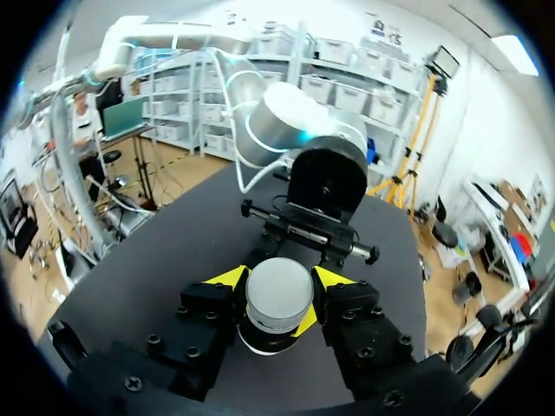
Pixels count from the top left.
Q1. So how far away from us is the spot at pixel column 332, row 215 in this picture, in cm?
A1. 17.5

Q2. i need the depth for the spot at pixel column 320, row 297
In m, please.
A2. 0.083

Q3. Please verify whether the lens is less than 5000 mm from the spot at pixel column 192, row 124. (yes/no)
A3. yes

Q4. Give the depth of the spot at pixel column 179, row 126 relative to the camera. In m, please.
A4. 2.237

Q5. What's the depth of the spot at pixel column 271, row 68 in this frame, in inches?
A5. 62.1

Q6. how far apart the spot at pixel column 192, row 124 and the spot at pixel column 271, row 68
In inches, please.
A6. 50.9

